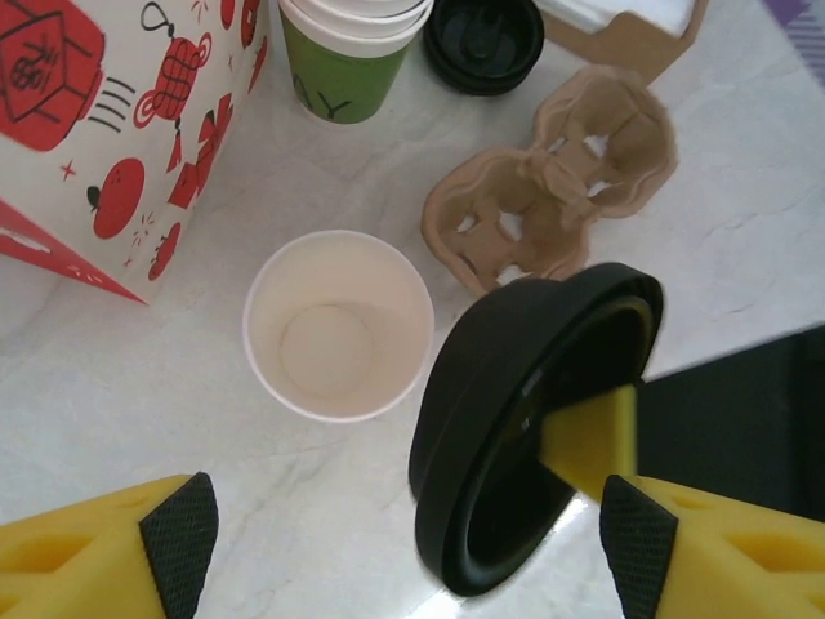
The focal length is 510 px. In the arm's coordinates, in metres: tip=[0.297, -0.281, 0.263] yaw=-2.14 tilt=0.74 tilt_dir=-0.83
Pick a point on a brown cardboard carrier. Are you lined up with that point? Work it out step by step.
Brown cardboard carrier: at (554, 181)
Spot straight below the gripper: (319, 459)
Gap right in the picture ≈ 0.149 m
Gap up in the picture ≈ 0.182 m
Picture right, in the arm's axes = (cos(yaw), sin(yaw)) = (cos(-2.14), sin(-2.14)) = (-0.539, -0.842)
Picture up, in the arm's axes = (-sin(yaw), cos(yaw)) = (0.842, -0.539)
Move = gap right × picture right + gap up × picture up = 0.149 × (-0.539, -0.842) + 0.182 × (0.842, -0.539) = (0.073, -0.224) m
Goal = tip + move = (0.297, -0.281) + (0.073, -0.224) = (0.370, -0.505) m
Length of the move = √(0.073² + (-0.224)²) = 0.236 m
Lined up (within 0.02 m)? 0.236 ≥ 0.02, so no
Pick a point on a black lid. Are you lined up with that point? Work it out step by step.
Black lid: at (477, 387)
Spot straight below the gripper: (319, 459)
Gap right in the picture ≈ 0.013 m
Gap up in the picture ≈ 0.020 m
Picture right, in the arm's axes = (cos(yaw), sin(yaw)) = (cos(-2.14), sin(-2.14)) = (-0.539, -0.842)
Picture up, in the arm's axes = (-sin(yaw), cos(yaw)) = (0.842, -0.539)
Move = gap right × picture right + gap up × picture up = 0.013 × (-0.539, -0.842) + 0.020 × (0.842, -0.539) = (0.010, -0.022) m
Goal = tip + move = (0.297, -0.281) + (0.010, -0.022) = (0.307, -0.303) m
Length of the move = √(0.010² + (-0.022)²) = 0.024 m
Lined up (within 0.02 m)? 0.024 ≥ 0.02, so no
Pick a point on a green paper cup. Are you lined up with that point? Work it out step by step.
Green paper cup: at (338, 325)
Spot straight below the gripper: (319, 459)
Gap right in the picture ≈ 0.009 m
Gap up in the picture ≈ 0.086 m
Picture right, in the arm's axes = (cos(yaw), sin(yaw)) = (cos(-2.14), sin(-2.14)) = (-0.539, -0.842)
Picture up, in the arm's axes = (-sin(yaw), cos(yaw)) = (0.842, -0.539)
Move = gap right × picture right + gap up × picture up = 0.009 × (-0.539, -0.842) + 0.086 × (0.842, -0.539) = (0.068, -0.054) m
Goal = tip + move = (0.297, -0.281) + (0.068, -0.054) = (0.365, -0.335) m
Length of the move = √(0.068² + (-0.054)²) = 0.087 m
Lined up (within 0.02 m)? 0.087 ≥ 0.02, so no
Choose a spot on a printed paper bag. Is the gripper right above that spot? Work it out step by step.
Printed paper bag: at (116, 116)
Spot straight below the gripper: (319, 459)
Gap right in the picture ≈ -0.093 m
Gap up in the picture ≈ 0.132 m
Picture right, in the arm's axes = (cos(yaw), sin(yaw)) = (cos(-2.14), sin(-2.14)) = (-0.539, -0.842)
Picture up, in the arm's axes = (-sin(yaw), cos(yaw)) = (0.842, -0.539)
Move = gap right × picture right + gap up × picture up = -0.093 × (-0.539, -0.842) + 0.132 × (0.842, -0.539) = (0.161, 0.007) m
Goal = tip + move = (0.297, -0.281) + (0.161, 0.007) = (0.458, -0.274) m
Length of the move = √(0.161² + 0.007²) = 0.161 m
Lined up (within 0.02 m)? 0.161 ≥ 0.02, so no
